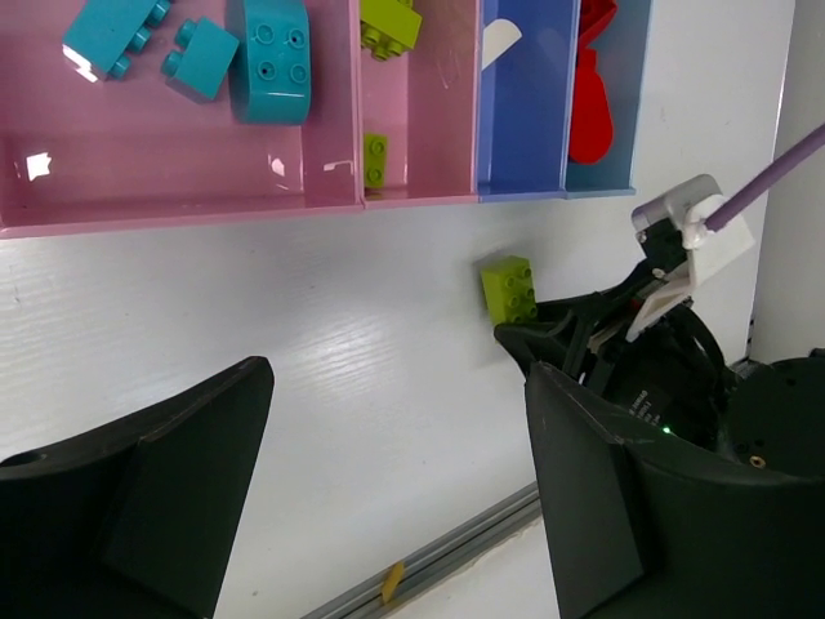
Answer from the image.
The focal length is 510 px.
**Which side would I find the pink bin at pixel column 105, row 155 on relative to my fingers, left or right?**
Left

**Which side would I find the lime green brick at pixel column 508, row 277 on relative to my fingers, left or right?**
Right

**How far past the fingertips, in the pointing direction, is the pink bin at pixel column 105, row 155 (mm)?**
Approx. 137 millimetres

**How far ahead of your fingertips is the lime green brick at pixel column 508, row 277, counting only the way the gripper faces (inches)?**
Approx. 6.8 inches

